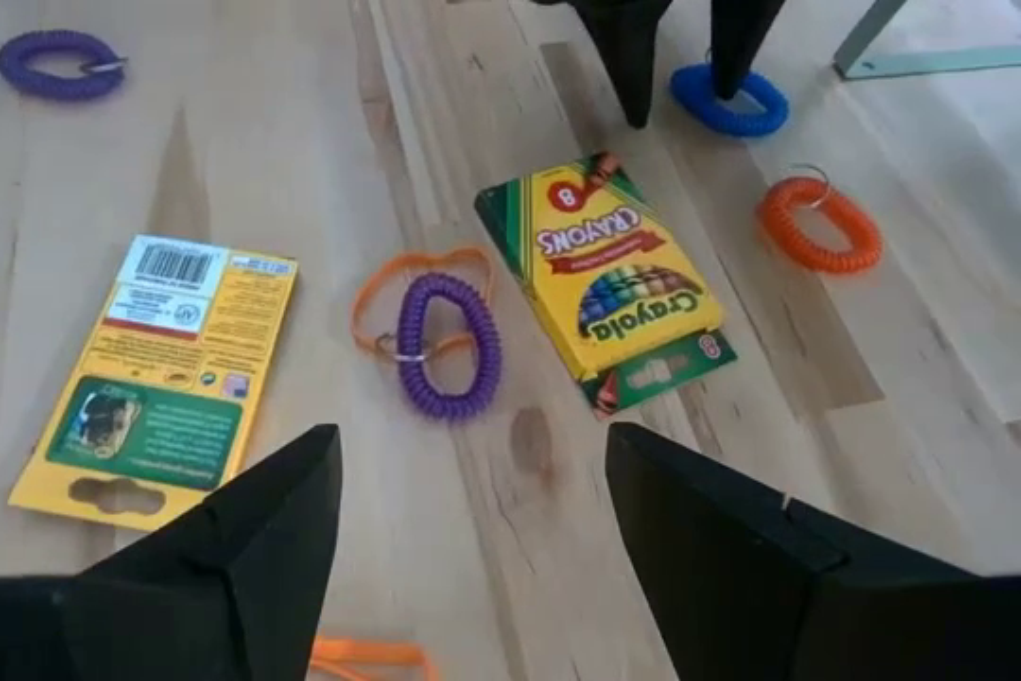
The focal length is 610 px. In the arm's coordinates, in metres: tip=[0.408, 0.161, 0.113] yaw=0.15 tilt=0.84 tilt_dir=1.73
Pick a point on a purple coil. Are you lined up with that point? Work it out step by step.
Purple coil: pixel (450, 407)
Spot straight below the gripper: (461, 547)
Offset right in the image ≈ -0.004 m
Offset up in the image ≈ 0.050 m
Image right, in the arm's axes = (cos(yaw), sin(yaw)) = (cos(0.15), sin(0.15)) = (0.989, 0.149)
Image up, in the arm's axes = (-sin(yaw), cos(yaw)) = (-0.149, 0.989)
Move = offset right × image right + offset up × image up = -0.004 × (0.989, 0.149) + 0.050 × (-0.149, 0.989) = (-0.011, 0.049) m
New position = tip + move = (0.408, 0.161) + (-0.011, 0.049) = (0.397, 0.210) m
Distance to move = √((-0.011)² + 0.049²) = 0.050 m
Lined up (within 0.02 m)? 0.050 ≥ 0.02, so no
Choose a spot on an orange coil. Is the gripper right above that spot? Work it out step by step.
Orange coil: pixel (800, 192)
Spot straight below the gripper: (461, 547)
Offset right in the image ≈ 0.166 m
Offset up in the image ≈ 0.163 m
Image right, in the arm's axes = (cos(yaw), sin(yaw)) = (cos(0.15), sin(0.15)) = (0.989, 0.149)
Image up, in the arm's axes = (-sin(yaw), cos(yaw)) = (-0.149, 0.989)
Move = offset right × image right + offset up × image up = 0.166 × (0.989, 0.149) + 0.163 × (-0.149, 0.989) = (0.140, 0.186) m
New position = tip + move = (0.408, 0.161) + (0.140, 0.186) = (0.548, 0.347) m
Distance to move = √(0.140² + 0.186²) = 0.233 m
Lined up (within 0.02 m)? 0.233 ≥ 0.02, so no
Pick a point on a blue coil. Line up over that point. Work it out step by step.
Blue coil: pixel (691, 84)
Spot straight below the gripper: (461, 547)
Offset right in the image ≈ 0.124 m
Offset up in the image ≈ 0.232 m
Image right, in the arm's axes = (cos(yaw), sin(yaw)) = (cos(0.15), sin(0.15)) = (0.989, 0.149)
Image up, in the arm's axes = (-sin(yaw), cos(yaw)) = (-0.149, 0.989)
Move = offset right × image right + offset up × image up = 0.124 × (0.989, 0.149) + 0.232 × (-0.149, 0.989) = (0.088, 0.248) m
New position = tip + move = (0.408, 0.161) + (0.088, 0.248) = (0.496, 0.409) m
Distance to move = √(0.088² + 0.248²) = 0.263 m
Already lined up (within 0.02 m)? 0.263 ≥ 0.02, so no
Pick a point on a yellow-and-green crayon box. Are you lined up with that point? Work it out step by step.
Yellow-and-green crayon box: pixel (628, 309)
Spot straight below the gripper: (461, 547)
Offset right in the image ≈ 0.071 m
Offset up in the image ≈ 0.093 m
Image right, in the arm's axes = (cos(yaw), sin(yaw)) = (cos(0.15), sin(0.15)) = (0.989, 0.149)
Image up, in the arm's axes = (-sin(yaw), cos(yaw)) = (-0.149, 0.989)
Move = offset right × image right + offset up × image up = 0.071 × (0.989, 0.149) + 0.093 × (-0.149, 0.989) = (0.056, 0.103) m
New position = tip + move = (0.408, 0.161) + (0.056, 0.103) = (0.464, 0.264) m
Distance to move = √(0.056² + 0.103²) = 0.117 m
Lined up (within 0.02 m)? 0.117 ≥ 0.02, so no
